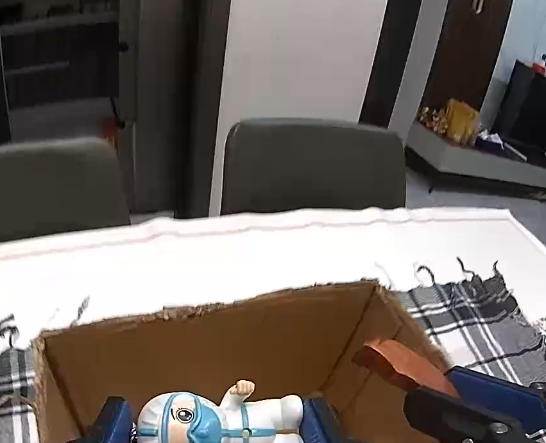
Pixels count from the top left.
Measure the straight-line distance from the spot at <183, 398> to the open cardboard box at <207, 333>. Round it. 14 cm.
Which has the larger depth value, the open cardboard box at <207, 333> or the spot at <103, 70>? The spot at <103, 70>.
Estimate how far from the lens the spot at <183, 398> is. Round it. 10 cm.
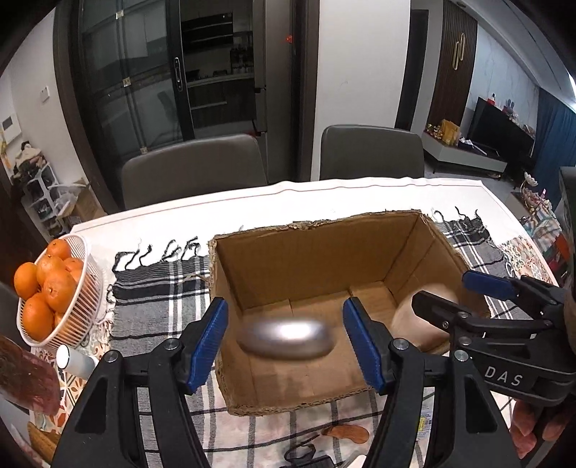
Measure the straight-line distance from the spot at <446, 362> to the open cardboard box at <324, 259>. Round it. 19 cm.
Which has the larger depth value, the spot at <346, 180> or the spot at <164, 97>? The spot at <164, 97>.
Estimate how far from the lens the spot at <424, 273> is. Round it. 23 cm.
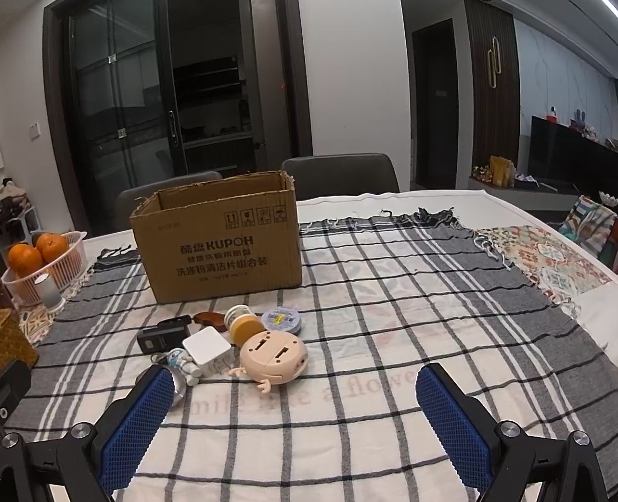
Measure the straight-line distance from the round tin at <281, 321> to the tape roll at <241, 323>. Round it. 5 cm.
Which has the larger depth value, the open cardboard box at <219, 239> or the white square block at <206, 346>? The open cardboard box.
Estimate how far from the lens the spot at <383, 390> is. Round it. 27 cm.
